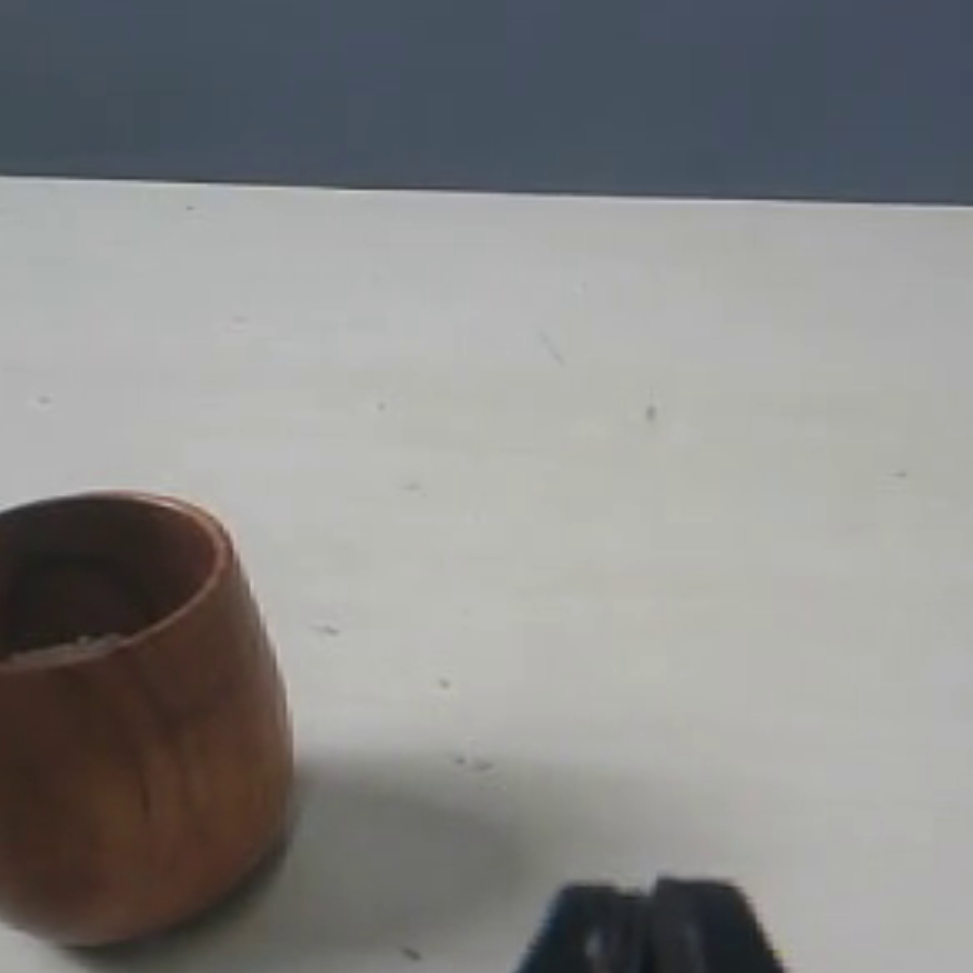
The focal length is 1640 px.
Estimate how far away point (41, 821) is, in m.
0.313
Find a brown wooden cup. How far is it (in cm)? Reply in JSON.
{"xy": [91, 704], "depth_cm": 30.5}
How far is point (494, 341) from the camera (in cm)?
58.1
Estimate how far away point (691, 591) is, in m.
0.455
